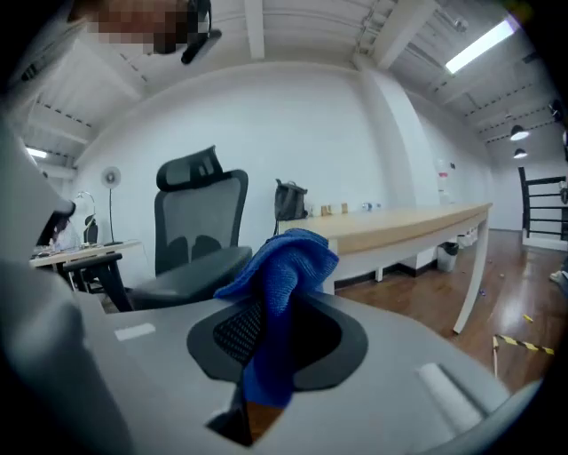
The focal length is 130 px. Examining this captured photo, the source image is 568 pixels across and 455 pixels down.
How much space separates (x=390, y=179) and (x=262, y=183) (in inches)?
44.95

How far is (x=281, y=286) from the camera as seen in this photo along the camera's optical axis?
0.093 metres

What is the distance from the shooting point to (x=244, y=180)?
45.7 cm

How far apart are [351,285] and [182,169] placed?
55.10 inches

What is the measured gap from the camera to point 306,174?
1003 mm

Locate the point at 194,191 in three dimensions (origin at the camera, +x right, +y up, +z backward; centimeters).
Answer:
(-35.0, 13.4, -45.8)

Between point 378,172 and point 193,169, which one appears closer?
point 193,169

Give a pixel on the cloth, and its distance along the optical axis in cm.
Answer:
(279, 275), 9.4 cm

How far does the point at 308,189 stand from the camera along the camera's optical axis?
1007mm

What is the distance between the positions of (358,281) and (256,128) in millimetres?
1588

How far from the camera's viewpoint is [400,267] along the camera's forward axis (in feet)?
3.361

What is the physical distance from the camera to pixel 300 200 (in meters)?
0.864

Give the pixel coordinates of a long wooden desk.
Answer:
(400,226)

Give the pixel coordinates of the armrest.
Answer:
(192,272)

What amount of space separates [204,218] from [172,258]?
0.219 m

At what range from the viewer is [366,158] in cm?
99.9

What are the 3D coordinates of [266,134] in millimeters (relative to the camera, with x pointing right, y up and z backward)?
(-149, 754, -981)

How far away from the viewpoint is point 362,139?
3.250 feet

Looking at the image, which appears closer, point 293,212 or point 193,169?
point 193,169
